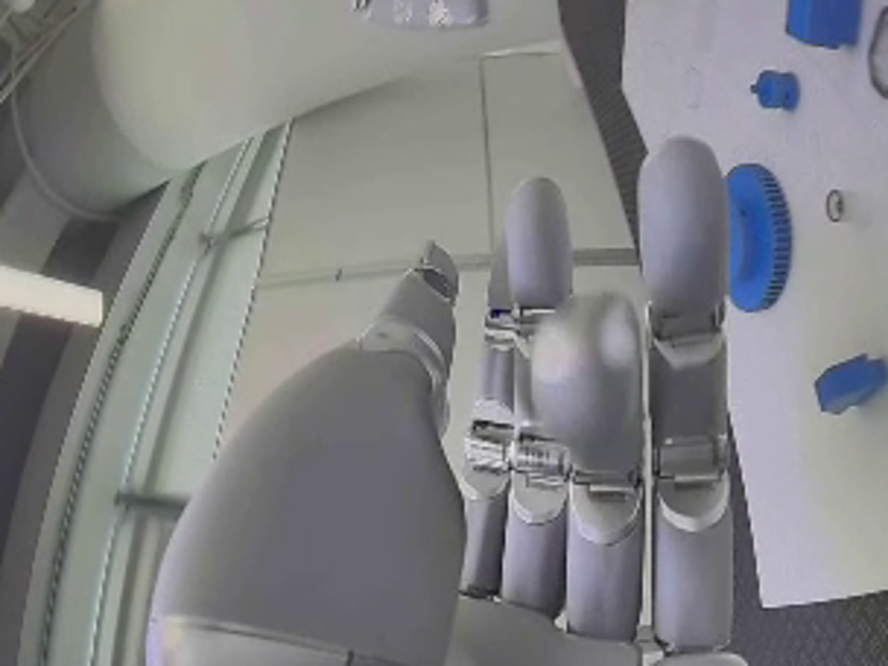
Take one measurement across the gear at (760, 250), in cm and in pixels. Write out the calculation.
Actual span: about 5.6 cm
Edge pixels: (758, 164), (762, 307)
Span in the image = sqrt((762 - 758)^2 + (307 - 164)^2) = 143 px
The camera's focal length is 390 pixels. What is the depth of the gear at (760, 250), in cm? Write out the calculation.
Depth = focal length * actual span / span in the image = 390 * 5.6 / 143 = 15.3 cm
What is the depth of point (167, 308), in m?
1.886
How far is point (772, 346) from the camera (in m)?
0.153
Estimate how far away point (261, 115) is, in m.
1.439
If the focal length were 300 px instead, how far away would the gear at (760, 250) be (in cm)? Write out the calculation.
Depth = focal length * actual span / span in the image = 300 * 5.6 / 143 = 11.7 cm
